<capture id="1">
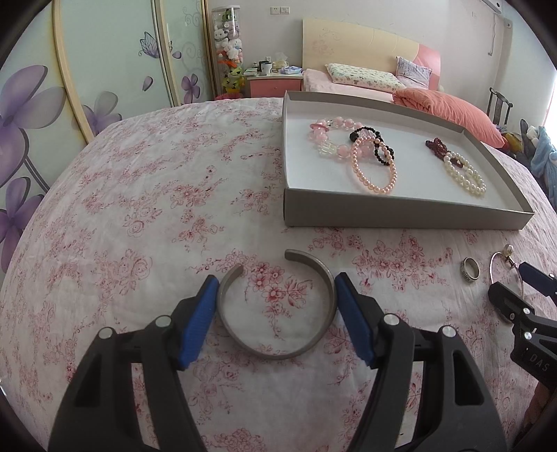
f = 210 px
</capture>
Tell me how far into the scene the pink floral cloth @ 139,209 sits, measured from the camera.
167 mm.
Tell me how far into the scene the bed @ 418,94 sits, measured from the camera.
884 mm.
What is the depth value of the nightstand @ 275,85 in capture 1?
1543 mm.
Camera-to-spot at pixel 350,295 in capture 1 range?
95 mm.
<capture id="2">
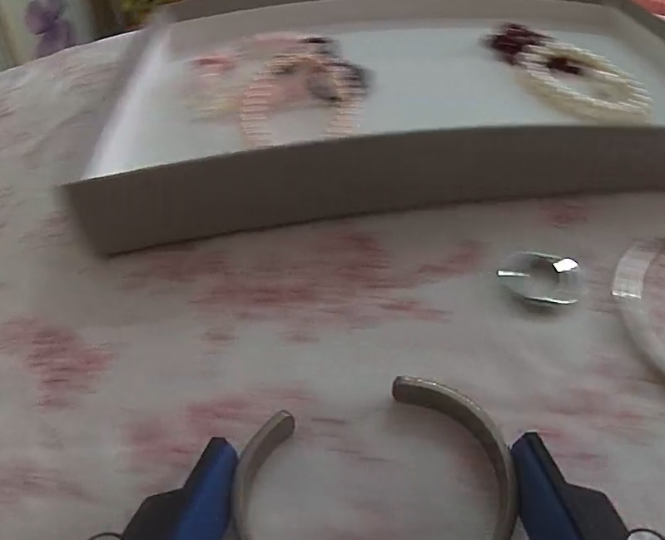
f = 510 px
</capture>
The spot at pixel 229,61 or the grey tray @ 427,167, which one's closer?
The grey tray @ 427,167.
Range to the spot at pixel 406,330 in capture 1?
65 mm.
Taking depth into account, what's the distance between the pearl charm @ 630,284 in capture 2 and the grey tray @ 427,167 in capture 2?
79 mm.
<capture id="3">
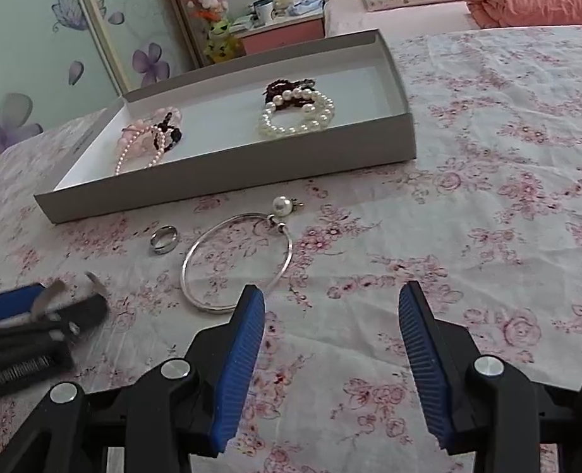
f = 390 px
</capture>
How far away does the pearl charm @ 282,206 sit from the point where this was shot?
241 mm.
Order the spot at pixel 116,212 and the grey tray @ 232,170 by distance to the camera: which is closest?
The grey tray @ 232,170.
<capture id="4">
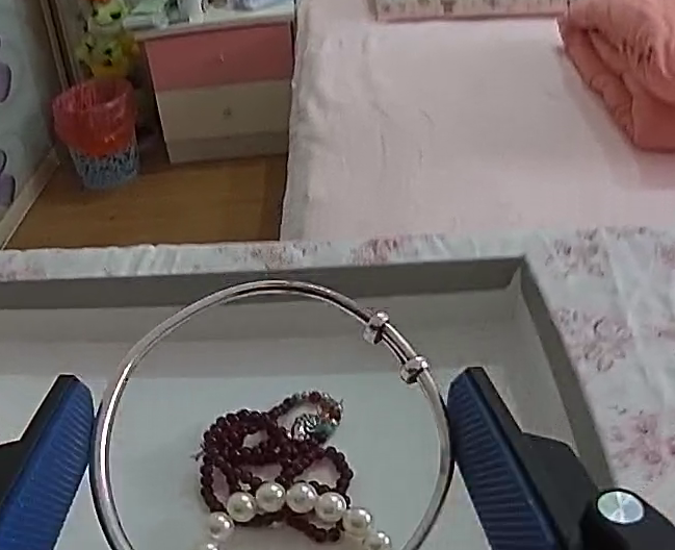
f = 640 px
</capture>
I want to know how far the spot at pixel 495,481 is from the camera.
98 mm.
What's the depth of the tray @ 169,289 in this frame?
257 mm.
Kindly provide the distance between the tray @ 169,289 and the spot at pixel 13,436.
89 mm.
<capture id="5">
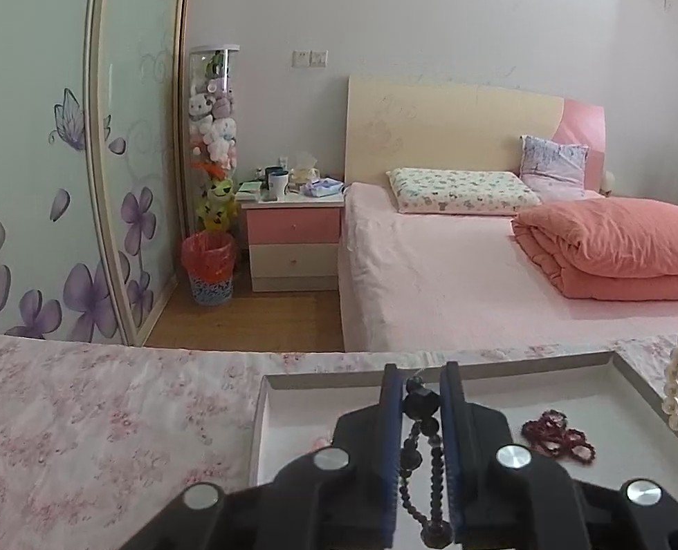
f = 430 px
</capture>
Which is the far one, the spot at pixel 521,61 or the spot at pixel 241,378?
The spot at pixel 521,61.
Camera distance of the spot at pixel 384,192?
2019 mm.
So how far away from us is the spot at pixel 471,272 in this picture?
1292 mm.
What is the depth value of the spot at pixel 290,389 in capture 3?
160 mm.
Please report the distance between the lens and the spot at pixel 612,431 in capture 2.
117 mm.
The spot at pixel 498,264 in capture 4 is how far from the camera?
250 mm.
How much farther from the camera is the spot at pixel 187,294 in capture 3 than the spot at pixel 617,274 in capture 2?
59 mm.
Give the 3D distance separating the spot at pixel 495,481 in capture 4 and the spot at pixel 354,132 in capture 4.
1050 mm.
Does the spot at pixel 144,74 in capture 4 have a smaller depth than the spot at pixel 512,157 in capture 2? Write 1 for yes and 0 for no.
0
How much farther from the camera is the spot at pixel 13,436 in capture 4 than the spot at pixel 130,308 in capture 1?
115 mm.
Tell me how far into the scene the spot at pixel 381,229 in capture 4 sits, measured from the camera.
883 mm.
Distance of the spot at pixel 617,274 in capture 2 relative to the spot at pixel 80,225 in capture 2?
186 mm.
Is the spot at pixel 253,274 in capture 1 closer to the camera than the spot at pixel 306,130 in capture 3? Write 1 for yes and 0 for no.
1
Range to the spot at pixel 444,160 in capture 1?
211 mm.
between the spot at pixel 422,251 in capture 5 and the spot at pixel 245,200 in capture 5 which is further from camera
The spot at pixel 245,200 in capture 5.
